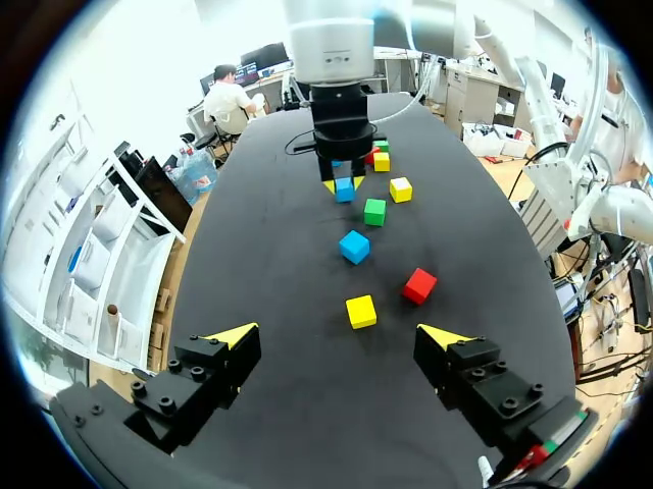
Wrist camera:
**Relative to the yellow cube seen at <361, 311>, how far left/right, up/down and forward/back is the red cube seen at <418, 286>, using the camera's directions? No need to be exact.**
71mm to the right, then 26mm up, then 4mm forward

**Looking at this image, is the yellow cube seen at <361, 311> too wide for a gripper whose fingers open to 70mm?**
no

